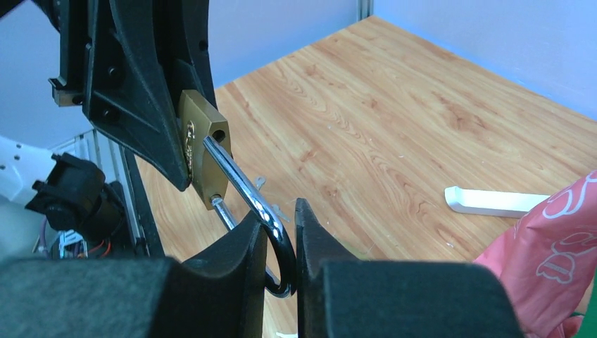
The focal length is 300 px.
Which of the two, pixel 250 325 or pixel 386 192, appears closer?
pixel 250 325

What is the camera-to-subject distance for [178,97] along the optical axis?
0.187 meters

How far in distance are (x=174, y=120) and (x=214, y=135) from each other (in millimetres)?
30

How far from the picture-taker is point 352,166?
1.695 ft

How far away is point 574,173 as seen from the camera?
445 millimetres

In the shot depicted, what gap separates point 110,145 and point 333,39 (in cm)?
59.0

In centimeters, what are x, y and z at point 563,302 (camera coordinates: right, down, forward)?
(22.8, 11.5, 25.6)

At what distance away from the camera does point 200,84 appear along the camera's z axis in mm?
189

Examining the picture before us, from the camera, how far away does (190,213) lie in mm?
509

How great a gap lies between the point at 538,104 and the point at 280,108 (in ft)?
1.576

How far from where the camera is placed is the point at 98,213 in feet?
1.488

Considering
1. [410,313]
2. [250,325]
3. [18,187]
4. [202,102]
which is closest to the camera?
[410,313]

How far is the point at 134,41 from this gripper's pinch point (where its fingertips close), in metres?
0.116

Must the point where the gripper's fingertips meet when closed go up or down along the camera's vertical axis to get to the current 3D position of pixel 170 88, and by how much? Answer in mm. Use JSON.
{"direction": "up", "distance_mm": 69}

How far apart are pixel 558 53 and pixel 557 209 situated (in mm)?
450

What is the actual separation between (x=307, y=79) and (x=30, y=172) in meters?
0.523

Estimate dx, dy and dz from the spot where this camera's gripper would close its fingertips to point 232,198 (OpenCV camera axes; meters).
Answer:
(-0.101, 0.033, 0.366)

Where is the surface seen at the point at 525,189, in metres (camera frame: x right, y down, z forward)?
(0.338, 0.032, 0.441)

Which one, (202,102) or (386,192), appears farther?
(386,192)

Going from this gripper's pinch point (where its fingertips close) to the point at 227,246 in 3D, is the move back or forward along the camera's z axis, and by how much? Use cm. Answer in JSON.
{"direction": "back", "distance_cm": 6.1}

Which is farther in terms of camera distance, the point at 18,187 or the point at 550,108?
the point at 550,108

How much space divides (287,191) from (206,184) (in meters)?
0.334

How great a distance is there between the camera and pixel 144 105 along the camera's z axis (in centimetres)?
17.6

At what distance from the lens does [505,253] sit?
309mm

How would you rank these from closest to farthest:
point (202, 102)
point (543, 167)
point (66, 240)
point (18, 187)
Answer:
1. point (202, 102)
2. point (18, 187)
3. point (543, 167)
4. point (66, 240)

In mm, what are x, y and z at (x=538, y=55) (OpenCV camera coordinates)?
(430, -196, 530)

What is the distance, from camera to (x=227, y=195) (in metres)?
0.523
